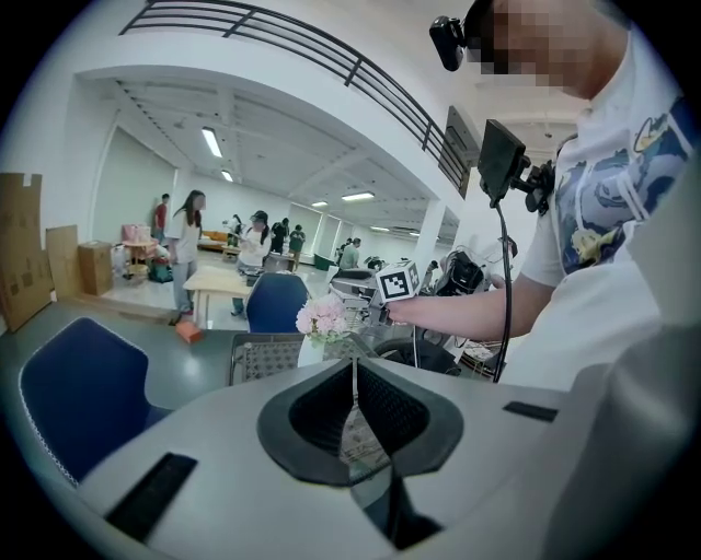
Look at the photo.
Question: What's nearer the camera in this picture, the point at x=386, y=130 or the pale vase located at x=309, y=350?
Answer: the pale vase located at x=309, y=350

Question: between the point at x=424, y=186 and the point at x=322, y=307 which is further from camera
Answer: The point at x=424, y=186 is deeper.

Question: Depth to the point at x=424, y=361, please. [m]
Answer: Somewhere near 0.88 m.

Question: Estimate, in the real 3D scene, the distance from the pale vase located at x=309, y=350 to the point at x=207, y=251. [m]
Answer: They're about 6.50 m apart.

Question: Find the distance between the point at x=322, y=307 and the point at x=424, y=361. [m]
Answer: They're about 0.80 m apart.

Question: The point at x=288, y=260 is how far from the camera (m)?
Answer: Its depth is about 4.13 m.

